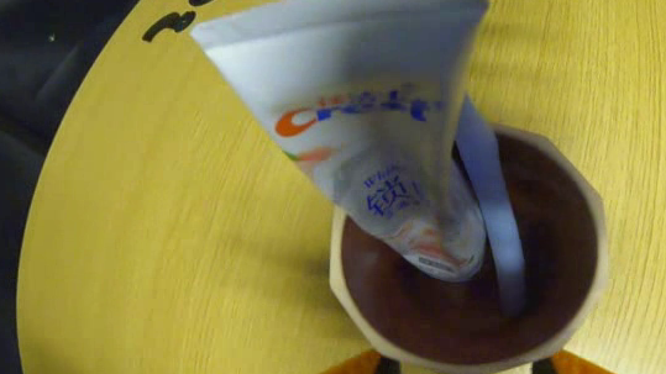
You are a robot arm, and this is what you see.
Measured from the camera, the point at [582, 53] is 20.6 centimetres away.
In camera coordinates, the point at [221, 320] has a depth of 23.4 centimetres.
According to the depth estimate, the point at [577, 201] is 9.0 centimetres from the camera.
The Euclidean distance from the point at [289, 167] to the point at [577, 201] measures 18.0 centimetres.
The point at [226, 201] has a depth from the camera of 25.0 centimetres.
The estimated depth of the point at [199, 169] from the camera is 26.1 centimetres.
